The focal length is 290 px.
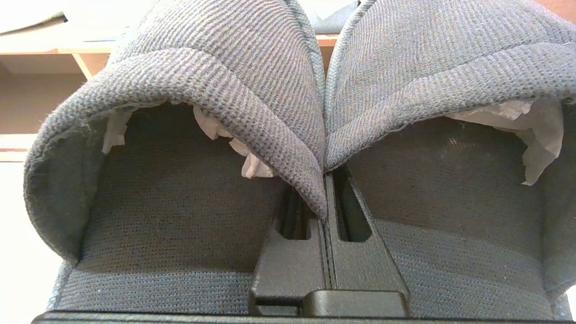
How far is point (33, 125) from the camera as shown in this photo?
1.045 m

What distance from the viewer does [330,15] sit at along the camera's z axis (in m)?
0.680

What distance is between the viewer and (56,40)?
2.455ft
